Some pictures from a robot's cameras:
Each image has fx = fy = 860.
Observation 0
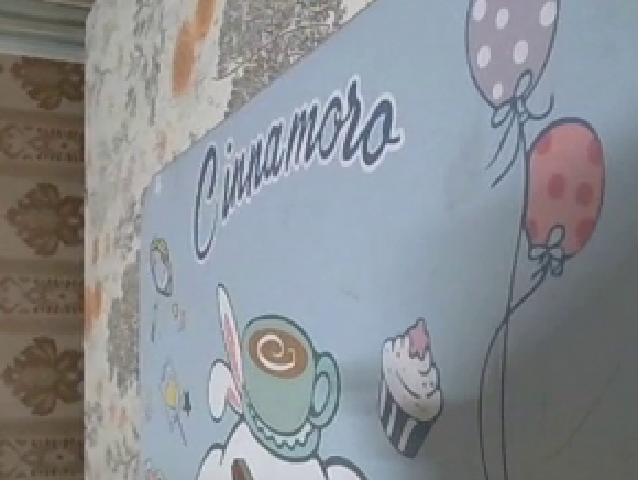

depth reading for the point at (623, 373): 3.0 inches
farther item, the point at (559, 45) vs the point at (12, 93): the point at (12, 93)
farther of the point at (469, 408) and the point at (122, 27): the point at (122, 27)
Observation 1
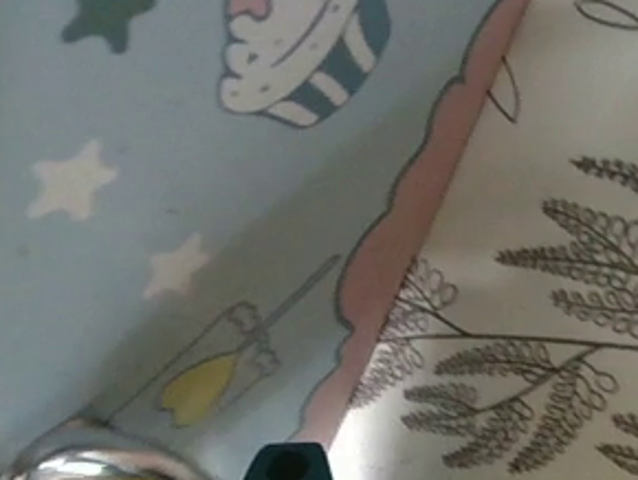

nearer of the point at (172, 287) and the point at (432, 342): the point at (172, 287)
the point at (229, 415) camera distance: 3.7 inches
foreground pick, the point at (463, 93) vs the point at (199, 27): the point at (199, 27)
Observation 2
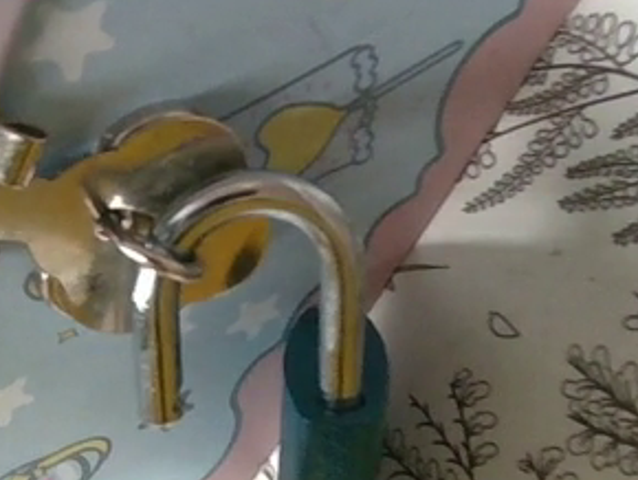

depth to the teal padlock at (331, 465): 3.4 inches
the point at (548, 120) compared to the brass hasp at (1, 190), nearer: the brass hasp at (1, 190)
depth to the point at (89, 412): 3.7 inches
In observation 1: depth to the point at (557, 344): 3.5 inches
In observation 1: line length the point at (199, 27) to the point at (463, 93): 1.4 inches
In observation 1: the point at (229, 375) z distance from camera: 3.5 inches
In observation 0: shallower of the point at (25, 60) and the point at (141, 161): the point at (141, 161)
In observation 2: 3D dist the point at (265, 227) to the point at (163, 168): 0.5 inches
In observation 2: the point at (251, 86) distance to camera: 3.1 inches
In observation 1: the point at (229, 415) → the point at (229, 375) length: 0.3 inches
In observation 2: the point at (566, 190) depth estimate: 3.7 inches
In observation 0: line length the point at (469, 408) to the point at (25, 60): 30.9 inches
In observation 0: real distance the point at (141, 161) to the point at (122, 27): 5.0 inches
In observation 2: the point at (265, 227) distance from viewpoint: 3.3 inches
